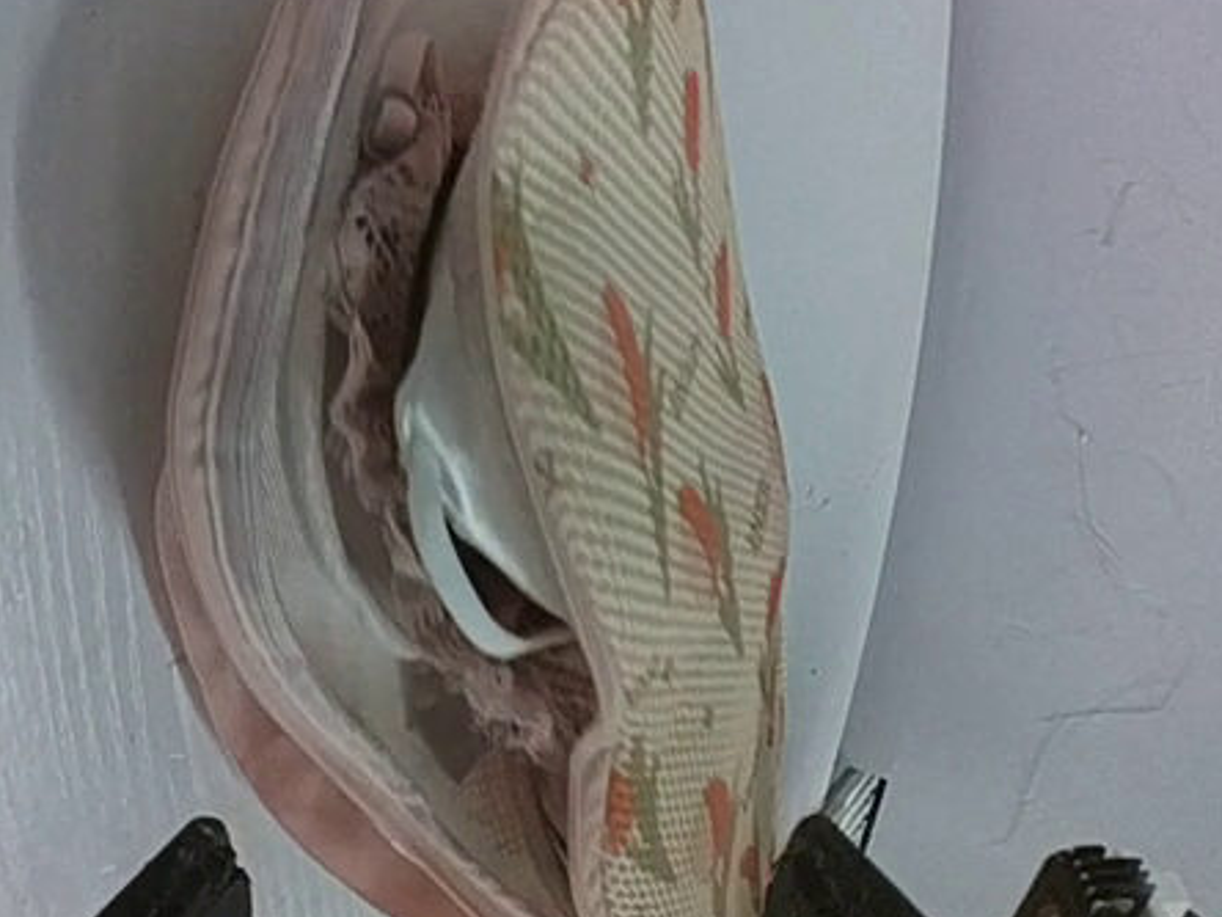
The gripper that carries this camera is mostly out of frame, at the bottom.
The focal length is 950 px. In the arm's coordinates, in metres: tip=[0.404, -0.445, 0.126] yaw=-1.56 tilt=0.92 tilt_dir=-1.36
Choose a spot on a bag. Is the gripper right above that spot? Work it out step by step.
Bag: pixel (474, 505)
Going straight down, the gripper lands at: (43, 565)
Offset right in the image ≈ 0.044 m
Offset up in the image ≈ 0.018 m
Image right, in the arm's axes = (cos(yaw), sin(yaw)) = (cos(-1.56), sin(-1.56)) = (0.011, -1.000)
Image up, in the arm's axes = (-sin(yaw), cos(yaw)) = (1.000, 0.011)
Move = offset right × image right + offset up × image up = 0.044 × (0.011, -1.000) + 0.018 × (1.000, 0.011) = (0.018, -0.044) m
New position = tip + move = (0.404, -0.445) + (0.018, -0.044) = (0.422, -0.489) m
Distance to move = √(0.018² + (-0.044)²) = 0.048 m
Lined up (within 0.02 m)? 0.048 ≥ 0.02, so no
